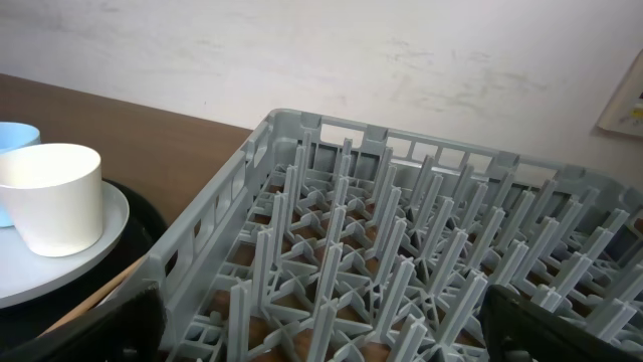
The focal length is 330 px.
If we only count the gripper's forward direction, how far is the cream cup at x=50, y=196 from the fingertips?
about 152mm
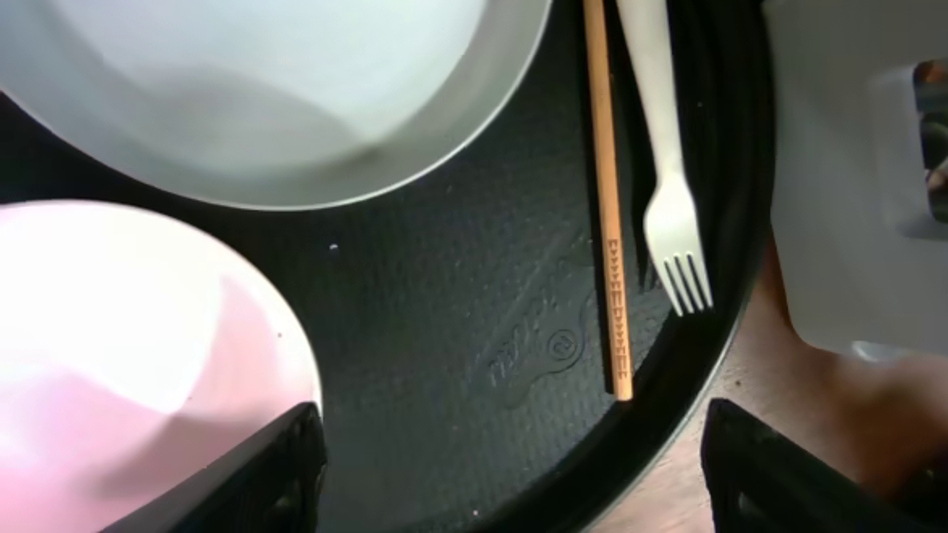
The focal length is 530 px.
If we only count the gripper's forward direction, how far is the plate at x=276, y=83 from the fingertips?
about 118mm
